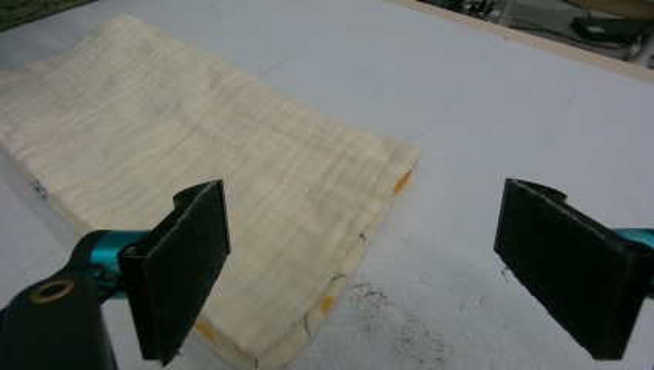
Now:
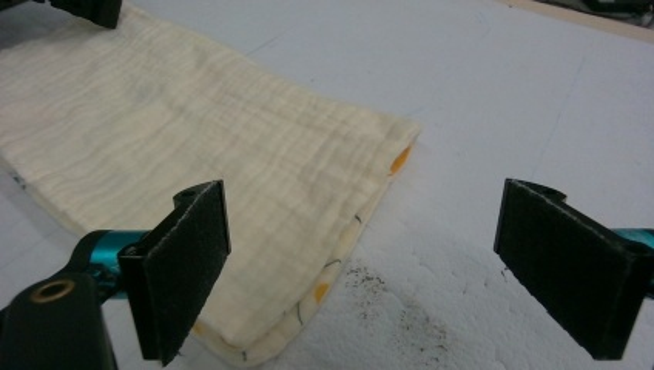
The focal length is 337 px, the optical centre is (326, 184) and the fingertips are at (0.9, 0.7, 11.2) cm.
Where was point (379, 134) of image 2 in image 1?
[383, 157]
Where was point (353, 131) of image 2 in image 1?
[359, 154]
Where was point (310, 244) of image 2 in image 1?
[318, 259]
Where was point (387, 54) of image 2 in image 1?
[391, 81]
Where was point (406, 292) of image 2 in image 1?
[407, 306]
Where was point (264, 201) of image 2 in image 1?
[274, 217]
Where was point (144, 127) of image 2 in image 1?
[159, 143]
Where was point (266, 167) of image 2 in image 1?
[276, 185]
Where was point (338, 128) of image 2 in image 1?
[345, 150]
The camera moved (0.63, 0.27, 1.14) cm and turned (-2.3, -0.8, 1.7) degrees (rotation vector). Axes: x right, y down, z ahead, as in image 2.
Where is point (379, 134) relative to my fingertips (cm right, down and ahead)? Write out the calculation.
Match in image 1: (383, 157)
Lens distortion: small
Without the rotation = (383, 157) rotated by (2.3, 0.8, -1.7) degrees = (387, 141)
Parallax in x = 387 - 379 = 8 px, too small to triangulate
Depth by eye ≈ 19.6 cm
Right of the camera = (x - centre x) * depth / focal length = (379 - 326) * 19.6 / 337 = 3.1 cm
Down from the camera = (y - centre y) * depth / focal length = (134 - 184) * 19.6 / 337 = -2.9 cm
From the fingertips = (right, down, depth) - fingertips = (3.1, -2.9, 19.6) - (0.9, 0.7, 11.2) = (2.2, -3.6, 8.4) cm
Between the fingers? no
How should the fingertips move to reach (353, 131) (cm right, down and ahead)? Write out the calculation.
Match in image 1: (359, 154)
Lens distortion: small, but the parallax is too slight for a reliable depth
Depth by eye ≈ 19.8 cm
Right of the camera = (x - centre x) * depth / focal length = (353 - 326) * 19.8 / 337 = 1.6 cm
Down from the camera = (y - centre y) * depth / focal length = (131 - 184) * 19.8 / 337 = -3.1 cm
From the fingertips = (right, down, depth) - fingertips = (1.6, -3.1, 19.8) - (0.9, 0.7, 11.2) = (0.7, -3.8, 8.6) cm
Between the fingers? no
